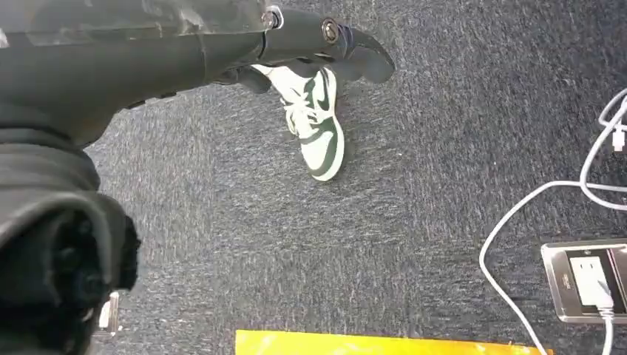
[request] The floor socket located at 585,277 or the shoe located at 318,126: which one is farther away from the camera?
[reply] The shoe
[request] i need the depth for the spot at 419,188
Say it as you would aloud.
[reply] Fifty-four centimetres
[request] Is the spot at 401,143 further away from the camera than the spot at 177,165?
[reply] Nope
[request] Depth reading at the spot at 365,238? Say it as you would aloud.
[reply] Fifty-seven centimetres
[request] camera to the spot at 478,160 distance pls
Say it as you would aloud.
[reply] Fifty centimetres
